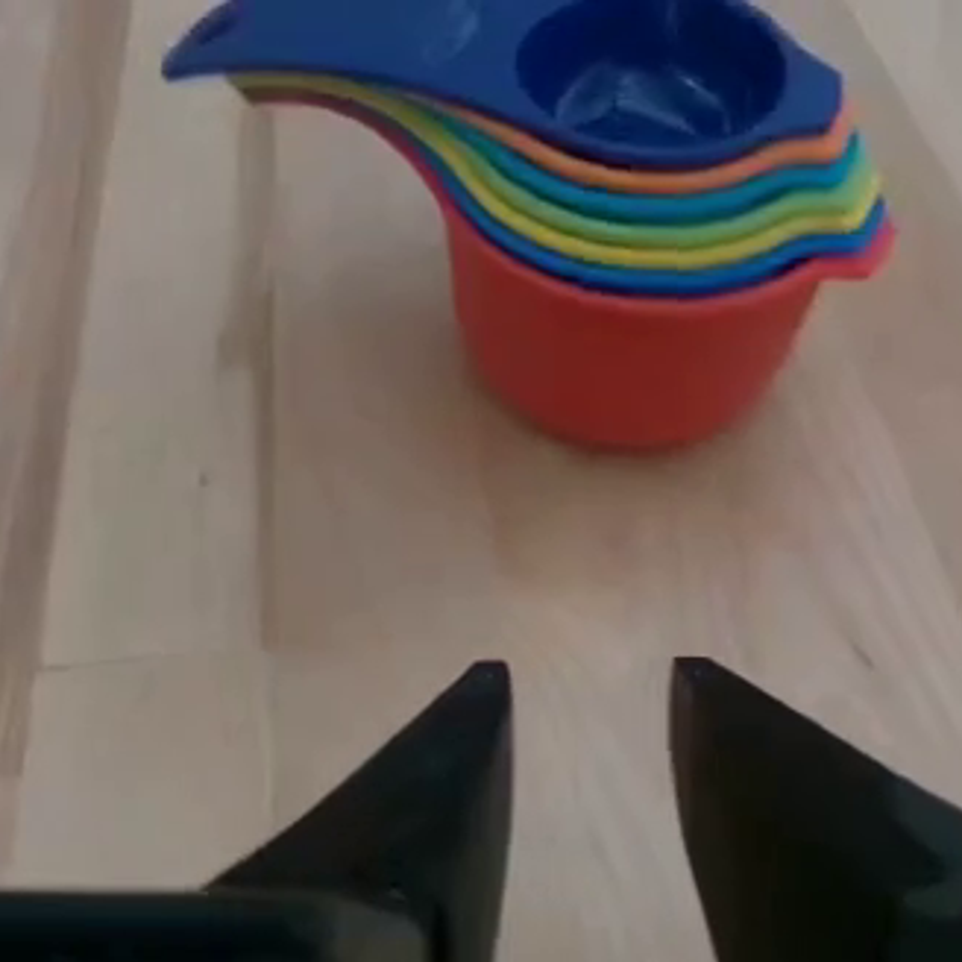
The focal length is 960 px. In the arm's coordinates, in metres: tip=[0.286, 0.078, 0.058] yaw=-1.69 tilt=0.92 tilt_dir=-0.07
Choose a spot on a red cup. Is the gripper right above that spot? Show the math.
Red cup: at (643, 335)
Spot straight below the gripper: (580, 854)
Error right in the picture ≈ 0.015 m
Error up in the picture ≈ 0.080 m
Picture right, in the arm's axes = (cos(yaw), sin(yaw)) = (cos(-1.69), sin(-1.69)) = (-0.119, -0.993)
Picture up, in the arm's axes = (-sin(yaw), cos(yaw)) = (0.993, -0.119)
Move = error right × picture right + error up × picture up = 0.015 × (-0.119, -0.993) + 0.080 × (0.993, -0.119) = (0.078, -0.024) m
Target = tip + move = (0.286, 0.078) + (0.078, -0.024) = (0.364, 0.054) m
Length of the move = √(0.078² + (-0.024)²) = 0.082 m
Lined up (within 0.02 m)? 0.082 ≥ 0.02, so no
